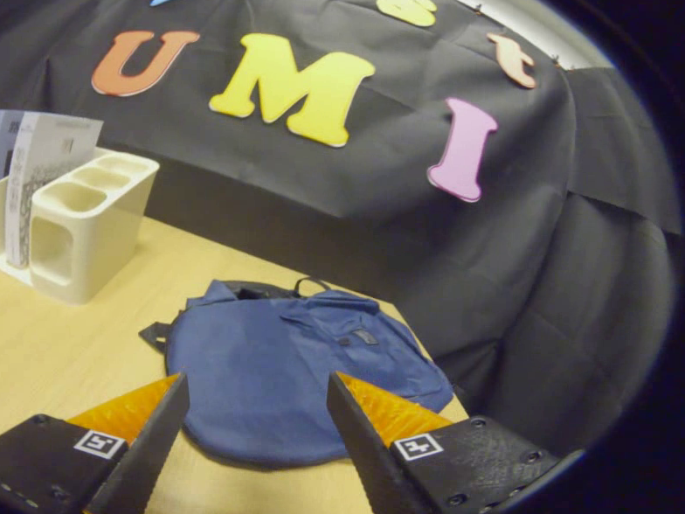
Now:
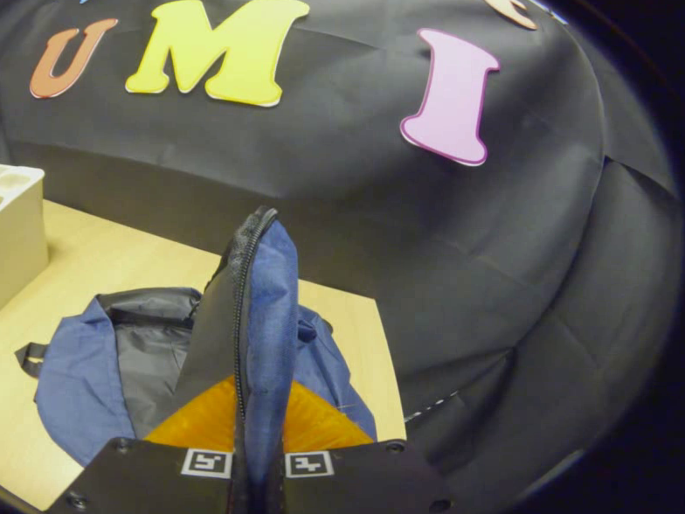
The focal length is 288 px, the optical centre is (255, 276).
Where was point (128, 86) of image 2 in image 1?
[213, 105]
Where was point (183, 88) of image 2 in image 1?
[267, 118]
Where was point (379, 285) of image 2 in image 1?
[398, 291]
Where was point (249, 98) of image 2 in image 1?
[323, 138]
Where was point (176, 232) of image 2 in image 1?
[239, 240]
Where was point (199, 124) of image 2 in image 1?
[279, 151]
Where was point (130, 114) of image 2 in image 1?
[211, 129]
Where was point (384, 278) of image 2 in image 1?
[402, 285]
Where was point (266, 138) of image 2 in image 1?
[334, 171]
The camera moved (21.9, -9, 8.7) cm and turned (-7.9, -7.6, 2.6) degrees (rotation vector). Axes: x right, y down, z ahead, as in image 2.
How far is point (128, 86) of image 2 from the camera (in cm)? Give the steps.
In image 1: (213, 105)
Lens distortion: too large to triangulate
Depth ≈ 44.6 cm
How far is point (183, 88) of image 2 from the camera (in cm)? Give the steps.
In image 1: (267, 118)
Lens distortion: too large to triangulate
Depth ≈ 43.0 cm
